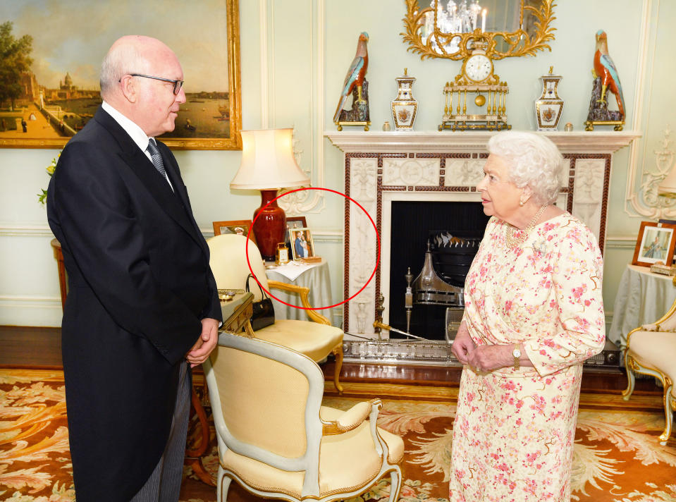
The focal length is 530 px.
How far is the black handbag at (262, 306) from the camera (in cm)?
296.1
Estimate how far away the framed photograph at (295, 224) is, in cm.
412.5
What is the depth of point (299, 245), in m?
3.969
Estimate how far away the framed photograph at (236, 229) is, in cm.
398.2
